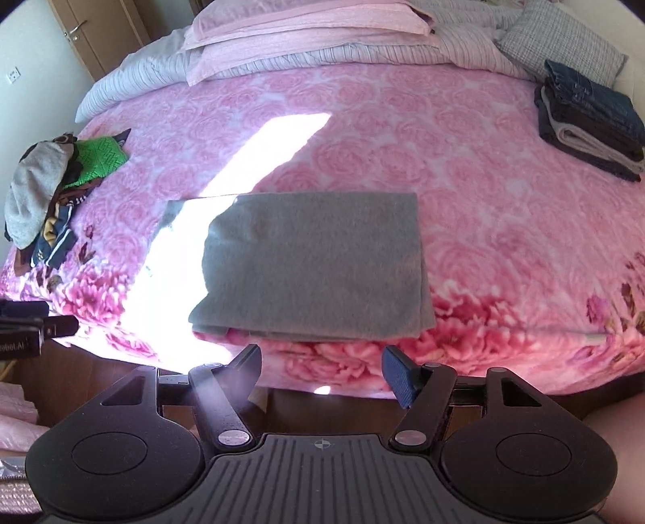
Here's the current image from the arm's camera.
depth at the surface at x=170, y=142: 26.1 inches.
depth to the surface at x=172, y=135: 26.8 inches.
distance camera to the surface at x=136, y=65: 28.7 inches.
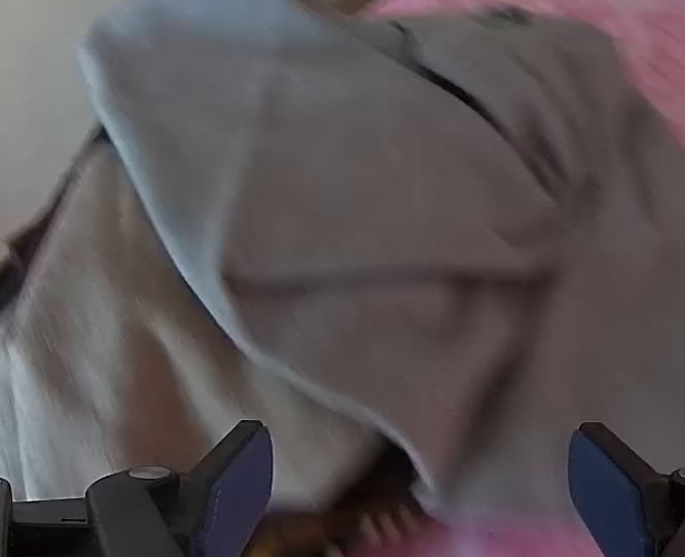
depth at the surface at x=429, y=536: 16.5 inches.
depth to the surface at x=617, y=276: 18.1 inches.
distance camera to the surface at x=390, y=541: 16.2 inches.
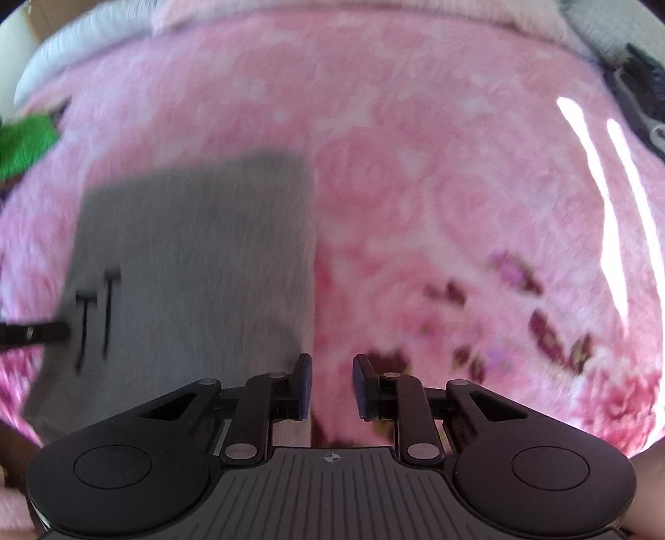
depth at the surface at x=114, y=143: 11.5 inches.
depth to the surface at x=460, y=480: 1.9 inches.
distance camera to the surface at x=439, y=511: 1.6 inches.
